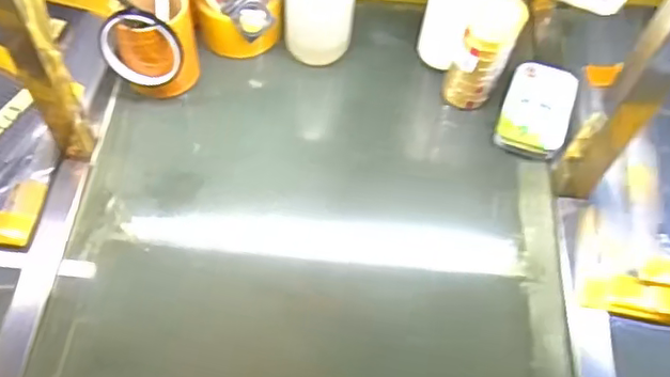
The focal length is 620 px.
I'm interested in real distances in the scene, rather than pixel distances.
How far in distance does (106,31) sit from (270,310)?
318 millimetres

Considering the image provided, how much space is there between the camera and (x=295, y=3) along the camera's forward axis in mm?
662

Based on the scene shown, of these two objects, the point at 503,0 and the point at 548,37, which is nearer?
the point at 503,0

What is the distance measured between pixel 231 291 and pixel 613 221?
36.6cm

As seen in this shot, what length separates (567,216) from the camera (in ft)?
2.09

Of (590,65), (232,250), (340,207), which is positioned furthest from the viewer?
(590,65)

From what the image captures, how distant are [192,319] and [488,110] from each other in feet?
1.25

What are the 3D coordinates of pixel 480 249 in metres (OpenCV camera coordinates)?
(0.137, 0.059, 0.624)

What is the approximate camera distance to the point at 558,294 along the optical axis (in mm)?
594

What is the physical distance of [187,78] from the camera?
0.69 m

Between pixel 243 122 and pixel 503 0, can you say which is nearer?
pixel 503 0

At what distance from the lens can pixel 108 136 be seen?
25.53 inches

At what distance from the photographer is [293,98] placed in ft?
2.50

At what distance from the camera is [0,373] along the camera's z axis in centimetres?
50.5

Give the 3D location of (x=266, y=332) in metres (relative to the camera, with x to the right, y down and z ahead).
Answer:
(-0.065, 0.134, 0.576)

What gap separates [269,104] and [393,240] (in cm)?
24.3

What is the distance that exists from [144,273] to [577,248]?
1.335 ft

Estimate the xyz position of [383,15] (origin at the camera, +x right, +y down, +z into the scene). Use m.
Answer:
(0.054, -0.202, 0.748)

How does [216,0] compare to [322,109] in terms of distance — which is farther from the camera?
[322,109]

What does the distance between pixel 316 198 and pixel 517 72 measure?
0.25 metres

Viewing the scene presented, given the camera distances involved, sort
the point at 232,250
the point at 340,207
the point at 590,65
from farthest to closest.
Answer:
the point at 590,65
the point at 340,207
the point at 232,250

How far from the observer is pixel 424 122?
74.4cm

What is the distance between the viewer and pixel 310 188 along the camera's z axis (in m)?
0.68
